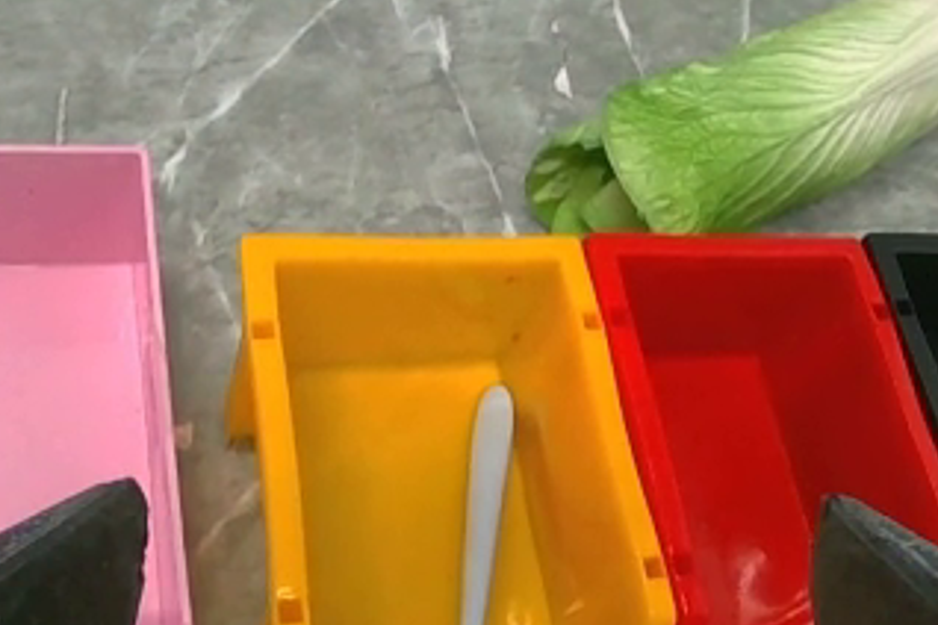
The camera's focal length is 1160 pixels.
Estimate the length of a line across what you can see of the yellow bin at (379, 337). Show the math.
Real span ≈ 11.7 cm
Edges: (270, 537), (639, 492)
Apparent span = sqrt((639 - 270)^2 + (537 - 492)^2) = 372 px
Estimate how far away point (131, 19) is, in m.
0.490
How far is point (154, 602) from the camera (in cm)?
38.3
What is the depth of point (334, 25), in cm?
52.3
